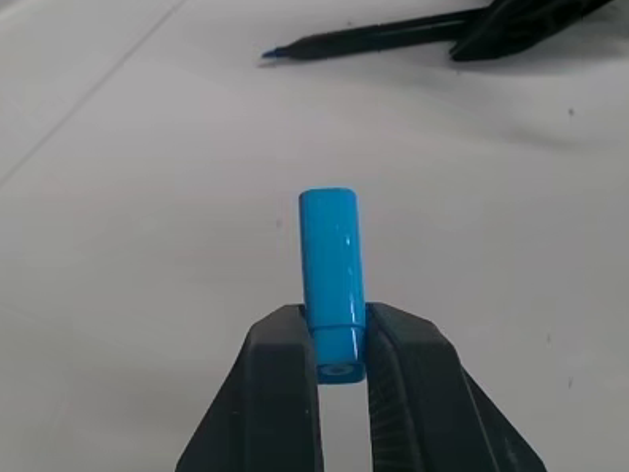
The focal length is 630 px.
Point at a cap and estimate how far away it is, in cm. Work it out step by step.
Pixel: (332, 277)
Edges: (328, 188), (338, 383)
Span in pixels = √((338 - 328)² + (383 - 188)²) = 195 px
Physical span ≈ 3.3 cm
Depth = focal length × physical span / span in pixels = 630 × 3.3 / 195 = 10.7 cm
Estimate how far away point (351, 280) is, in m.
0.10
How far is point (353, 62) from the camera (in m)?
0.27
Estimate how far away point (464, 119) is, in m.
0.23
